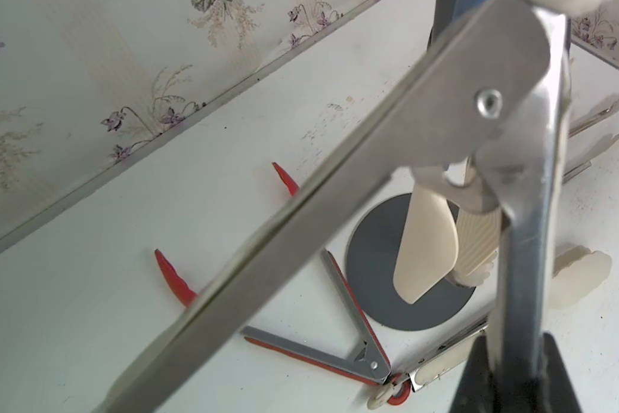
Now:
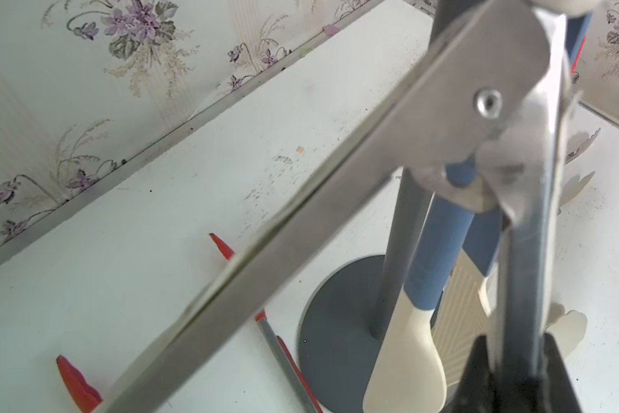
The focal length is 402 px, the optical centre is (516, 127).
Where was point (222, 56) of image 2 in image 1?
[283, 15]
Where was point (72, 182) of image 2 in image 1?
[164, 118]
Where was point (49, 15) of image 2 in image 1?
out of view
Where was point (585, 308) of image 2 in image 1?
[611, 253]
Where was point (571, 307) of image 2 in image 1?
[597, 249]
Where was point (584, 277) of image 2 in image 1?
[612, 227]
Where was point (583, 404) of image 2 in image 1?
[606, 339]
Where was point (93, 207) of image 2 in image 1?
[180, 139]
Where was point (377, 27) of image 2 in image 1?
out of view
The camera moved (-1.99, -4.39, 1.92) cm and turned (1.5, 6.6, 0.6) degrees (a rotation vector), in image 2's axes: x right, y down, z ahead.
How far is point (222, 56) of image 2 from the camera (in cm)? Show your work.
In image 1: (283, 15)
Lens distortion: small, but non-square pixels can throw off triangulation
Depth by eye ≈ 49.2 cm
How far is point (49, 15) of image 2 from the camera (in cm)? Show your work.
In image 1: out of view, so can't triangulate
Depth by eye ≈ 32.1 cm
